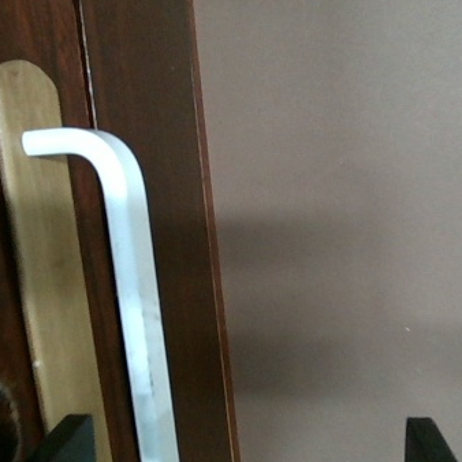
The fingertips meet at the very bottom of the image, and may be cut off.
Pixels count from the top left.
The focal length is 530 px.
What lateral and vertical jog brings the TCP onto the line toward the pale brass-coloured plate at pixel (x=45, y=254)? 6.1 cm left, 6.0 cm up
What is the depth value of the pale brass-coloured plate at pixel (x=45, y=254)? 15.8 cm
